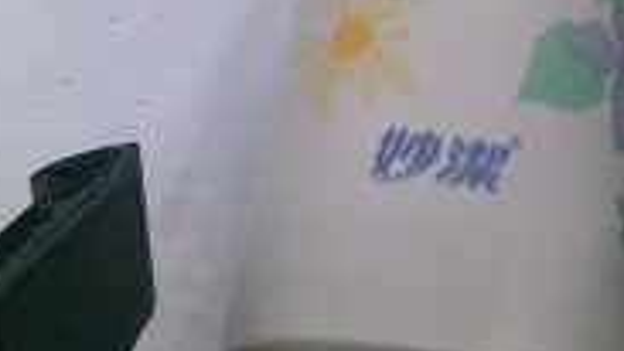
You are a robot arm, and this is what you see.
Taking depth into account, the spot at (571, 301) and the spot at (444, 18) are 1.7 in apart.
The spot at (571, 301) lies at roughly 3.7 in from the camera.
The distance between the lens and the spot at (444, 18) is 4.1 in.
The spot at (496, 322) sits 3.5 in from the camera.
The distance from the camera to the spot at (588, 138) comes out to 4.0 in.
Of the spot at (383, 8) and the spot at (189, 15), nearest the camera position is the spot at (383, 8).
